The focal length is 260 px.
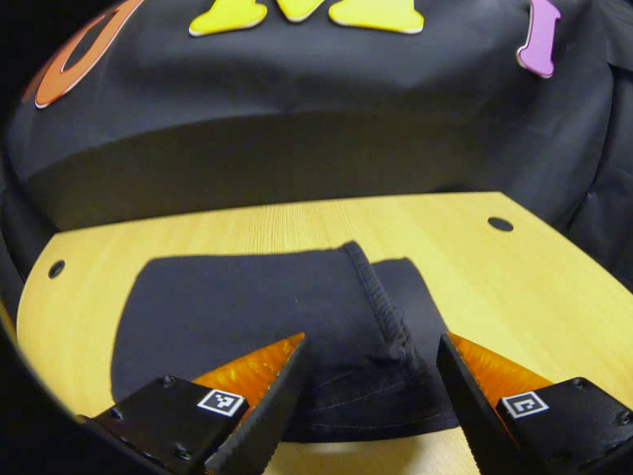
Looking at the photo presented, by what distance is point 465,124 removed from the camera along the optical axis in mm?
385

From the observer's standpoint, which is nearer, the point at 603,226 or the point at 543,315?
the point at 543,315

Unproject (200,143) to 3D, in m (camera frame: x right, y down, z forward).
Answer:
(-0.198, -0.166, 0.369)

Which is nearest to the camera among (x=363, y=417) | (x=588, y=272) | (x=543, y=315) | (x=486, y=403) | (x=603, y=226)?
(x=486, y=403)

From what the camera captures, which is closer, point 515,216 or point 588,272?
point 588,272

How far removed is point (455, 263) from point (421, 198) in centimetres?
21.0

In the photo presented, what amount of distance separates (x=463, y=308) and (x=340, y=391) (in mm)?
189

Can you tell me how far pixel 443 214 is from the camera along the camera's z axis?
44.4cm

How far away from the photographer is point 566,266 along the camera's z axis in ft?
0.961

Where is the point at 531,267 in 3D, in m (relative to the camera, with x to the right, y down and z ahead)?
(0.335, 0.058, 0.305)

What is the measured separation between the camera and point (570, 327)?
19.8cm

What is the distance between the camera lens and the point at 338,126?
0.378 metres

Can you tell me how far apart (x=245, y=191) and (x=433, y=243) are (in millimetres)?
341

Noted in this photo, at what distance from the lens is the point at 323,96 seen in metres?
0.340

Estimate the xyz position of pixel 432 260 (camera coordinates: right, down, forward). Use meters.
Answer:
(0.164, 0.038, 0.341)

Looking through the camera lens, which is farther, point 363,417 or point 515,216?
point 515,216

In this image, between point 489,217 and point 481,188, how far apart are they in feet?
0.383

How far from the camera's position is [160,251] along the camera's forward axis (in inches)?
15.93

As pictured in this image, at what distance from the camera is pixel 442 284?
30.1 centimetres

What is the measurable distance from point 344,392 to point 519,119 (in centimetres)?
62.7

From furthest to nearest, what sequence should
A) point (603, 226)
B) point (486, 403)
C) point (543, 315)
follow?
point (603, 226), point (543, 315), point (486, 403)

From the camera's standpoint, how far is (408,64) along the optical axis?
0.306 meters

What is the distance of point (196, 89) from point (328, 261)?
35.4cm
